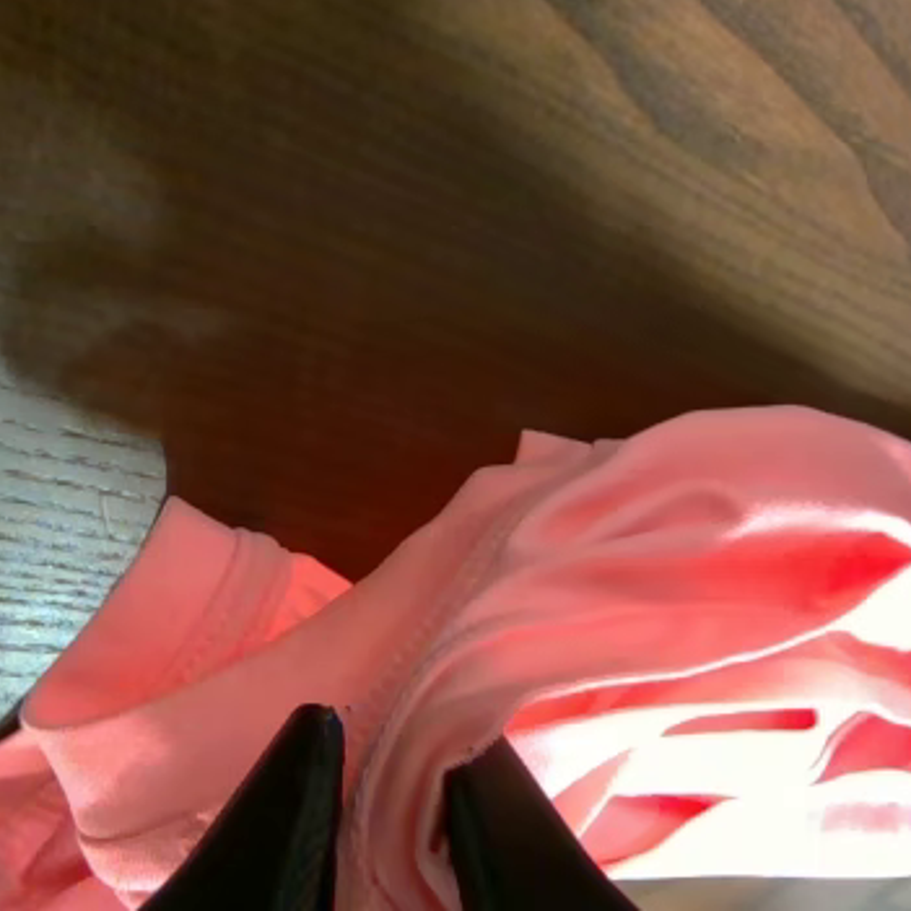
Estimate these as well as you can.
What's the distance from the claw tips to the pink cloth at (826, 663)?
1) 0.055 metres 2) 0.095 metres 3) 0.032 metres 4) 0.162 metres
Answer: 4
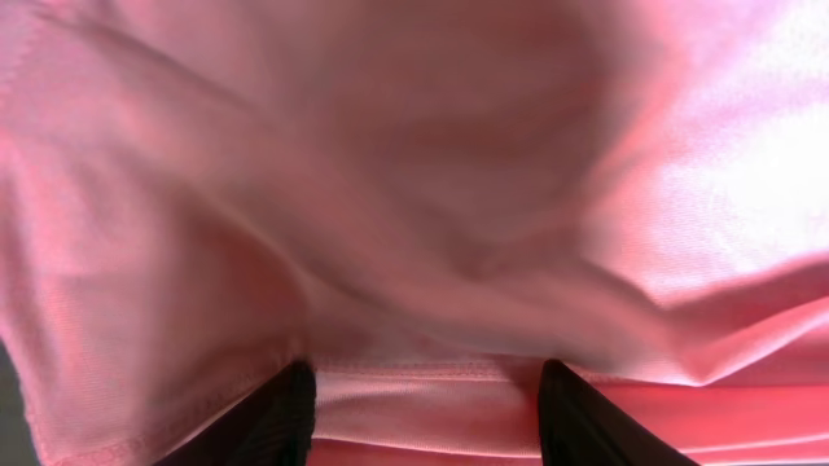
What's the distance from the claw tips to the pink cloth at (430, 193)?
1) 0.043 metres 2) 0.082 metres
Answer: 1
